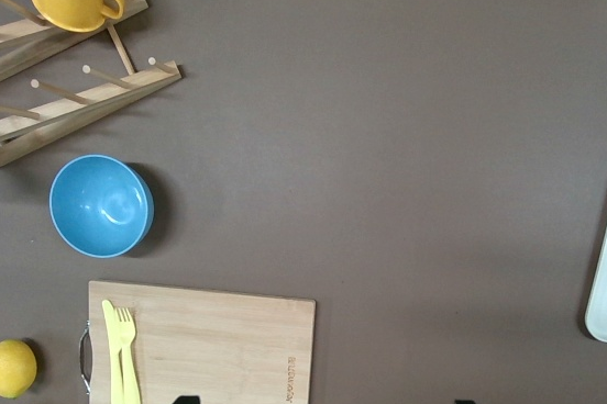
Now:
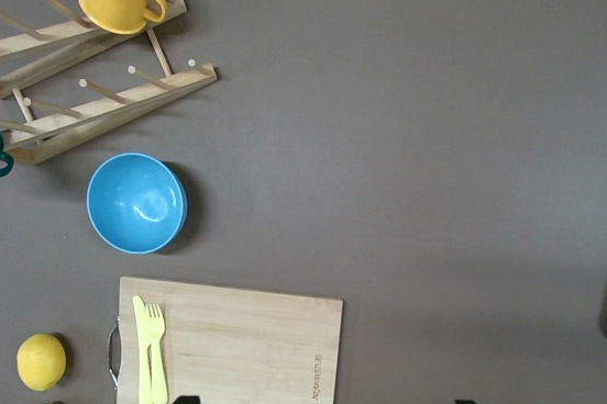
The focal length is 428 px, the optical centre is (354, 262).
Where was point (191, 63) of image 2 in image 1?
[152, 61]
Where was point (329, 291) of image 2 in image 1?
[301, 292]
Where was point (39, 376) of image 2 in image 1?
[8, 382]
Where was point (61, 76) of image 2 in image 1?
[21, 76]
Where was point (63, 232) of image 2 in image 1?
[29, 236]
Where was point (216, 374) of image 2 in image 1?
[188, 378]
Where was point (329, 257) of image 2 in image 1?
[300, 257]
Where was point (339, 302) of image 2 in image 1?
[311, 303]
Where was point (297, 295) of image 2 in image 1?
[269, 297]
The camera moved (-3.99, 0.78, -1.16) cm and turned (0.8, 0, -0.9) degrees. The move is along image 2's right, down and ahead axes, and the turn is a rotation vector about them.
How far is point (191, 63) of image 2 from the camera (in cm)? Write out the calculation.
Match in image 1: (152, 61)
Lens distortion: small
Without the rotation = (152, 61) rotated by (-0.8, 0, 0.9) degrees = (156, 65)
Shift in x = 156 - 191 = -35 px
Pixels from centre = 156 - 354 = -198 px
Depth = (focal length * move right - pixels from centre * move ahead) / shift = (428 * (-3.99) - (-198) * (-1.16)) / (-35) = (-1707.72 - 229.68) / (-35) = -1937.4 / (-35) = 55.4 cm
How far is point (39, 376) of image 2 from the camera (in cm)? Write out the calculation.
Match in image 1: (8, 382)
Lens distortion: small
Without the rotation = (8, 382) rotated by (-0.8, 0, 0.9) degrees = (5, 383)
Shift in x = 5 - 39 = -34 px
Pixels from centre = 5 - 354 = -349 px
Depth = (focal length * move right - pixels from centre * move ahead) / shift = (428 * (-3.99) - (-349) * (-1.16)) / (-34) = (-1707.72 - 404.84) / (-34) = -2112.56 / (-34) = 62.1 cm
